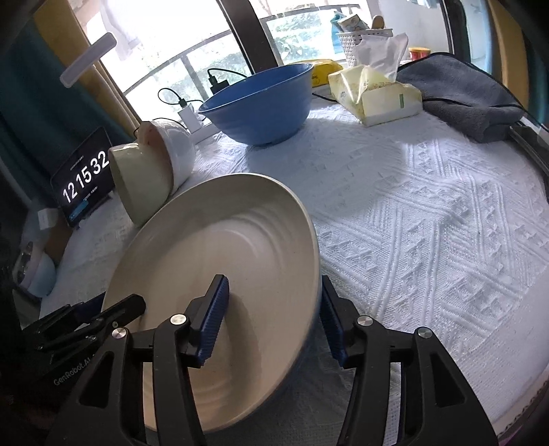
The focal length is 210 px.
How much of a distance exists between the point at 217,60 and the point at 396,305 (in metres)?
2.039

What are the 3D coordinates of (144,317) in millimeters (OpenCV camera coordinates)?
(-108, 80, 144)

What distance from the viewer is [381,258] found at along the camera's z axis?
12.2 cm

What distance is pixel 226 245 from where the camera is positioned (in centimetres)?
16.1

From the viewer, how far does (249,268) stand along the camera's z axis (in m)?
0.140

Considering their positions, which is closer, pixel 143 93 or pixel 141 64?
pixel 141 64

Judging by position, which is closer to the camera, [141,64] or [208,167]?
[208,167]

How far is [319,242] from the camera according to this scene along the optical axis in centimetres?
14.9

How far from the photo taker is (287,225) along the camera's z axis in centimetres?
13.4

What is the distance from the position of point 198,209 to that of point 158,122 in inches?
5.92

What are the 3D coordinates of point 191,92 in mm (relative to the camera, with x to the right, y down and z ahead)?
(-728, -1202, 1560)

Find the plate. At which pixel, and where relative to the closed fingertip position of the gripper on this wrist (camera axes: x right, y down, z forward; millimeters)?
(223, 247), offset (-39, -18, 32)

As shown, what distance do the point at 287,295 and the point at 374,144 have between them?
0.588 feet

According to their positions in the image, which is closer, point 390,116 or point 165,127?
point 390,116

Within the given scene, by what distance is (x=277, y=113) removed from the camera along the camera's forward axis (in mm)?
210

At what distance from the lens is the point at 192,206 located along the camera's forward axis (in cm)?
18.9

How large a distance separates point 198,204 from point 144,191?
0.294 feet

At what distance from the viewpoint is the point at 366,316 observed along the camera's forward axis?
0.247ft
